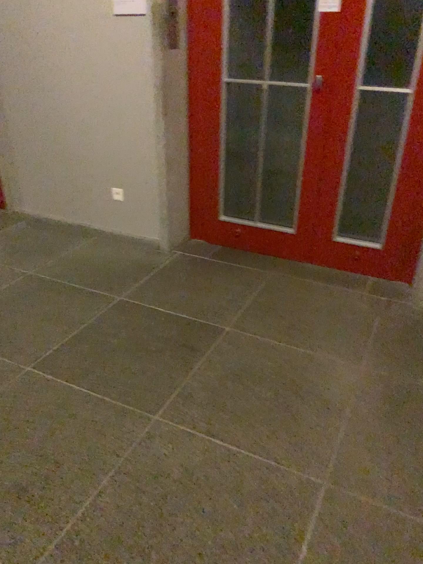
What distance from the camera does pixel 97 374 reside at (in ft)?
6.78

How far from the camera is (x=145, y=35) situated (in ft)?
8.65

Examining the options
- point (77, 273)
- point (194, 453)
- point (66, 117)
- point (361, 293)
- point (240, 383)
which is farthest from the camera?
point (66, 117)

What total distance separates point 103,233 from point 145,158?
2.34 ft

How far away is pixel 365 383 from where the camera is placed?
203cm

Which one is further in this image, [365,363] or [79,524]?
[365,363]

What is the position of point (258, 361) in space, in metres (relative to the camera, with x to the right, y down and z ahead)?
(0.22, 0.40, 2.17)

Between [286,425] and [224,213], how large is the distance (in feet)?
5.68

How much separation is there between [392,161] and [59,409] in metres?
2.10

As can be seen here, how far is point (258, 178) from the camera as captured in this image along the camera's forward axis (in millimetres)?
2996

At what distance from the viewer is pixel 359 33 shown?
2391mm

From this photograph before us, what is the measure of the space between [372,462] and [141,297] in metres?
1.49

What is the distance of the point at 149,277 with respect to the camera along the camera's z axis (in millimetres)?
2871

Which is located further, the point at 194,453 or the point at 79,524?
the point at 194,453

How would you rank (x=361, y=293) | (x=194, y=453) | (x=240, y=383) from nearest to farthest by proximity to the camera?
1. (x=194, y=453)
2. (x=240, y=383)
3. (x=361, y=293)

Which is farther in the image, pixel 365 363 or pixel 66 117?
pixel 66 117

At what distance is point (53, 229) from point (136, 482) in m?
2.40

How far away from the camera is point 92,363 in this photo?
213 cm

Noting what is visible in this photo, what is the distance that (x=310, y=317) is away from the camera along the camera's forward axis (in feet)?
8.18

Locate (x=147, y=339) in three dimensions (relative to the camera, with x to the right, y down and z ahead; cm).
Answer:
(-31, 31, 231)

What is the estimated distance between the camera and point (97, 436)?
176 centimetres

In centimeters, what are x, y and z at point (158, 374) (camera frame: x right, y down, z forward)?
(-23, 44, 208)

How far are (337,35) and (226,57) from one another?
0.64 meters
